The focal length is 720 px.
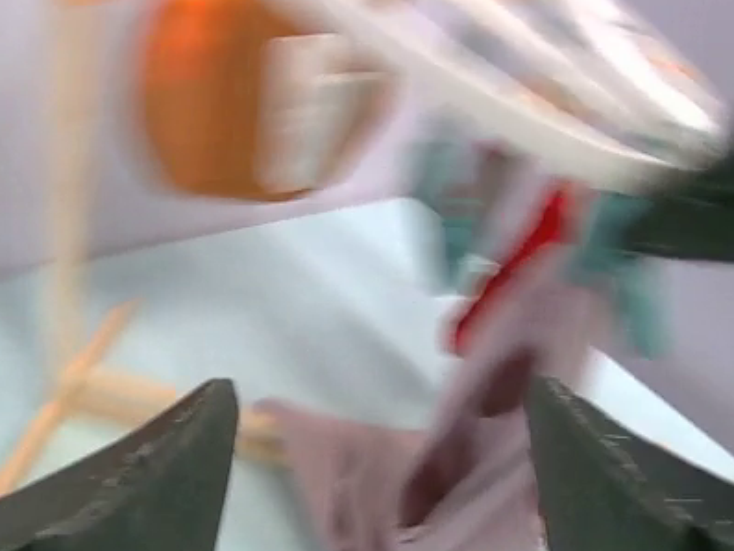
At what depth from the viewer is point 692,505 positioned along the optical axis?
78 millimetres

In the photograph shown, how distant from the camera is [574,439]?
11.1cm

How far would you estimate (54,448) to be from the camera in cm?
58.0

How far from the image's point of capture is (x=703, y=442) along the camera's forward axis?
80.1cm

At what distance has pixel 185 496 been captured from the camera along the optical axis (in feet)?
0.36

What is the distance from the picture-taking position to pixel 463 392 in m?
0.47

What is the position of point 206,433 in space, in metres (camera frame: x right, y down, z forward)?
(-0.028, 0.027, 0.123)

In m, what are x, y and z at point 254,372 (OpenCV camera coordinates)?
(-0.112, 0.093, 0.708)

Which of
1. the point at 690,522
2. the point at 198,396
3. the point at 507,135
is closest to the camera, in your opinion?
the point at 690,522

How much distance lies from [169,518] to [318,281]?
0.76 m

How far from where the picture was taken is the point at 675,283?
33.91 inches

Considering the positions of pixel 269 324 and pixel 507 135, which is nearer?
pixel 507 135

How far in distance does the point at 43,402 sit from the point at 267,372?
0.663ft

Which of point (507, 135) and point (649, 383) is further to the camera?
point (649, 383)

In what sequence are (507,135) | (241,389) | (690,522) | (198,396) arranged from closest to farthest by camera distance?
(690,522) → (198,396) → (507,135) → (241,389)

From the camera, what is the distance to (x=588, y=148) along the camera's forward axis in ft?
0.84

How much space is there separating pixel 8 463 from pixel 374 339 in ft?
1.24

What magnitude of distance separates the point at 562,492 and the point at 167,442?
0.06 m

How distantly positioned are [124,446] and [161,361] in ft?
1.99

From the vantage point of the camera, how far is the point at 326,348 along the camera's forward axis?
0.76 meters

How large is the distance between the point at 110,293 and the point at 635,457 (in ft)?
2.36

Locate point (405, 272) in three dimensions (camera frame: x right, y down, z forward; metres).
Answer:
(0.048, -0.006, 0.917)
